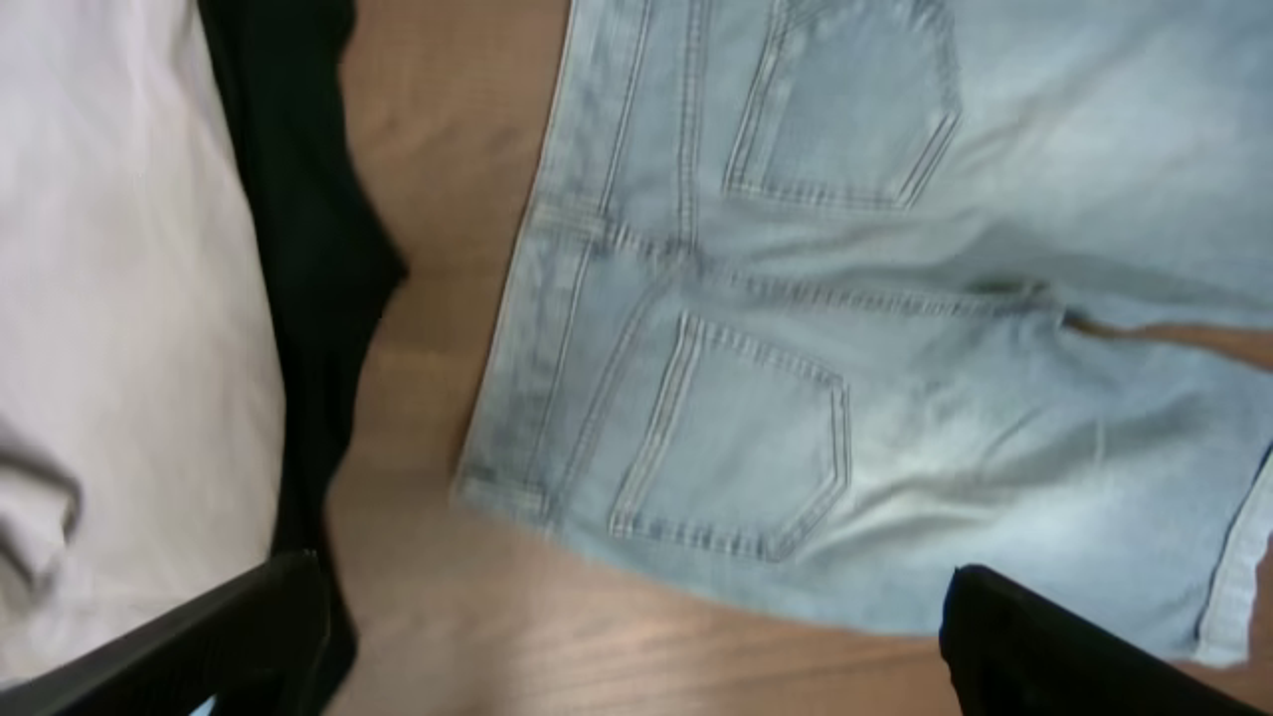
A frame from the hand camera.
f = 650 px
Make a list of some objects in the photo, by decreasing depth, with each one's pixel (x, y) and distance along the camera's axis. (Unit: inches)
light blue denim shorts: [792, 287]; 14.9 in
black cloth: [331, 269]; 12.8 in
white cloth: [142, 406]; 11.6 in

